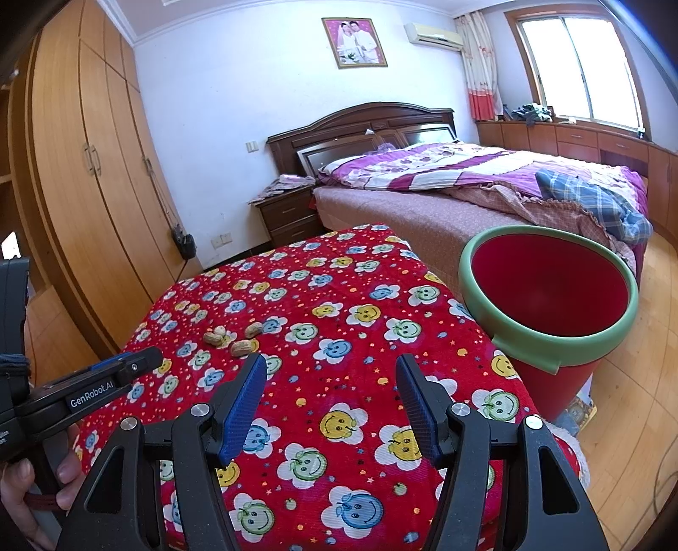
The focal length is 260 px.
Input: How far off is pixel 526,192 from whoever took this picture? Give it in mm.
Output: 593 mm
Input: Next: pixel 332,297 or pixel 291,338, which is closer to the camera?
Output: pixel 291,338
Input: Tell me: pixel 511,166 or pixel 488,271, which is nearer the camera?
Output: pixel 488,271
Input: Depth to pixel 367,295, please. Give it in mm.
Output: 324 mm
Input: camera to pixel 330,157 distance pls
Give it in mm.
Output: 1998 mm
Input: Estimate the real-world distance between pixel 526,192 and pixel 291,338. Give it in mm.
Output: 780 mm
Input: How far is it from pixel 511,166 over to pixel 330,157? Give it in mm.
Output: 1423 mm
